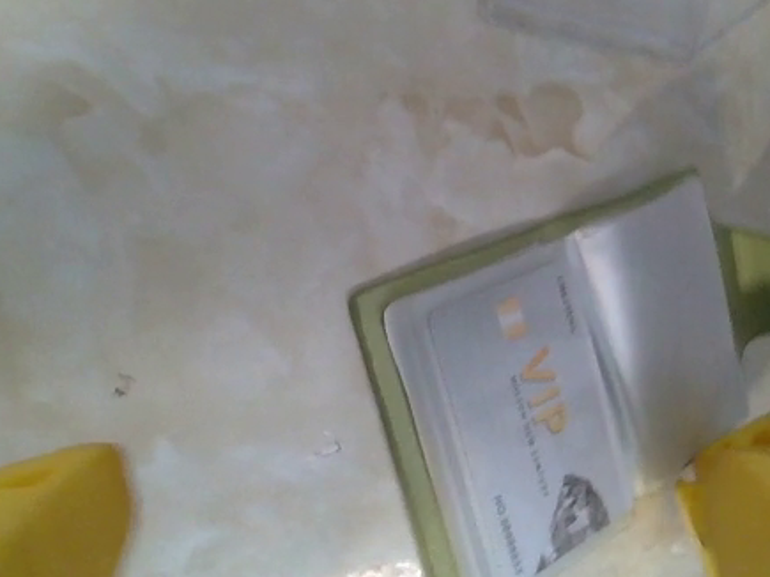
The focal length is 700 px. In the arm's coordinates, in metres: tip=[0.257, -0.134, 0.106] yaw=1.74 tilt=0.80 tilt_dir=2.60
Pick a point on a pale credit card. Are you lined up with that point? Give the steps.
Pale credit card: at (519, 369)
Spot straight below the gripper: (203, 406)
Offset right in the image ≈ 0.091 m
Offset up in the image ≈ 0.007 m
Image right, in the arm's axes = (cos(yaw), sin(yaw)) = (cos(1.74), sin(1.74)) = (-0.168, 0.986)
Image up, in the arm's axes = (-sin(yaw), cos(yaw)) = (-0.986, -0.168)
Move = offset right × image right + offset up × image up = 0.091 × (-0.168, 0.986) + 0.007 × (-0.986, -0.168) = (-0.022, 0.089) m
Target = tip + move = (0.257, -0.134) + (-0.022, 0.089) = (0.235, -0.045) m
Length of the move = √((-0.022)² + 0.089²) = 0.092 m
Lined up (within 0.02 m)? 0.092 ≥ 0.02, so no
